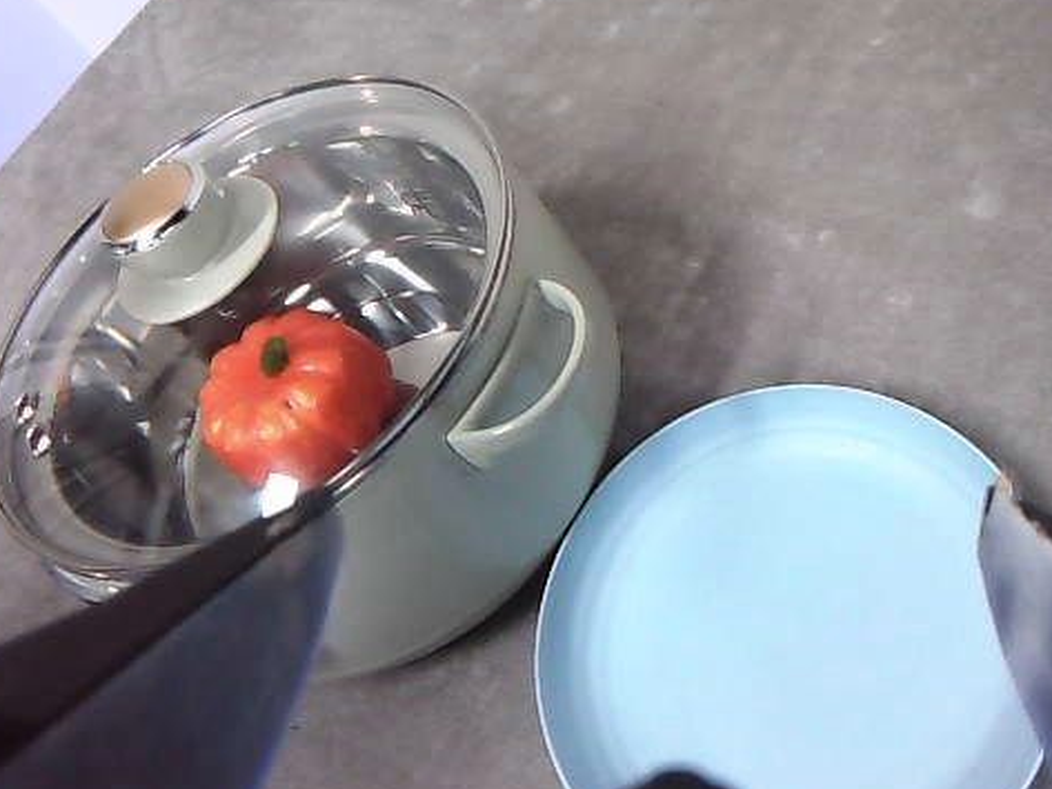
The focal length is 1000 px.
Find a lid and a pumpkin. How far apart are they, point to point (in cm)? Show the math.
Lid: pixel (247, 312), depth ~ 48.3 cm
Pumpkin: pixel (294, 396), depth ~ 41.2 cm
Offset across the image ~ 6.0 cm
Depth offset = 48.3 - 41.2 = 7.1 cm
Distance = sqrt(offset across the image**2 + depth offset**2) = sqrt(6.0**2 + 7.1**2) = 9.3 cm
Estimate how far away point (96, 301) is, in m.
0.449
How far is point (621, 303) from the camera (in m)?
0.526
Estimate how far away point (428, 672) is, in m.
0.083
